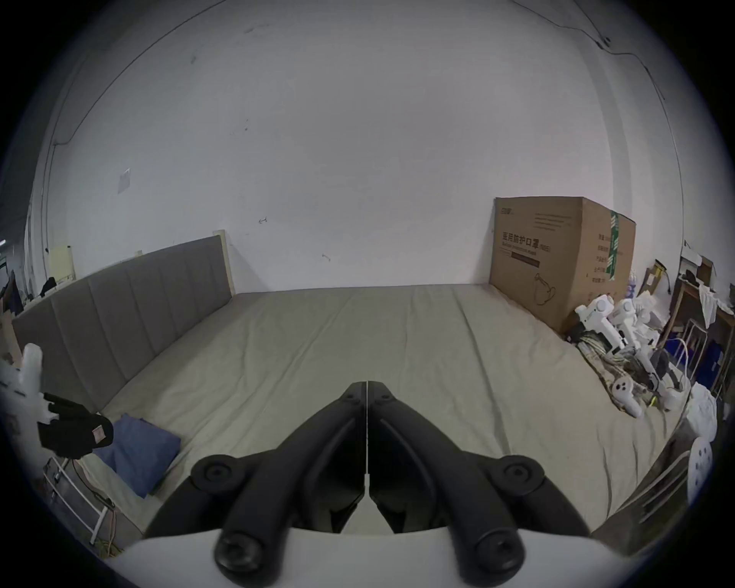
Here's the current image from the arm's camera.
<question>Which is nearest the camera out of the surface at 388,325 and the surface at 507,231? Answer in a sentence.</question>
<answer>The surface at 388,325 is nearer.</answer>
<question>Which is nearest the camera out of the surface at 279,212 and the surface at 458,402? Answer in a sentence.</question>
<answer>The surface at 458,402 is nearer.</answer>
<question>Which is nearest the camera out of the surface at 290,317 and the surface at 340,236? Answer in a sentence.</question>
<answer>The surface at 290,317 is nearer.</answer>
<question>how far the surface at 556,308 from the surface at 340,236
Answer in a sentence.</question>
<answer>It comes to 1.028 metres.</answer>
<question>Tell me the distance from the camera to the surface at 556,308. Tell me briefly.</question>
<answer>0.618 metres or so.</answer>
